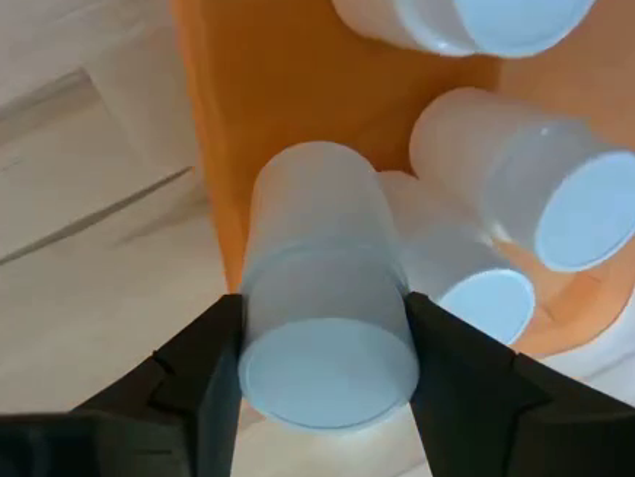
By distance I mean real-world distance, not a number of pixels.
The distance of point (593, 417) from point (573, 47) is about 17.6 centimetres.
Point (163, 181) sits 16.3 centimetres from the camera.
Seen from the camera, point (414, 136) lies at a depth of 17.4 centimetres.
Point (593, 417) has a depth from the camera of 5.3 centimetres.
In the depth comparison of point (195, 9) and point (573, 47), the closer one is point (195, 9).
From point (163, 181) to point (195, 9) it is 5.7 centimetres.
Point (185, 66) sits 14.8 centimetres from the camera.
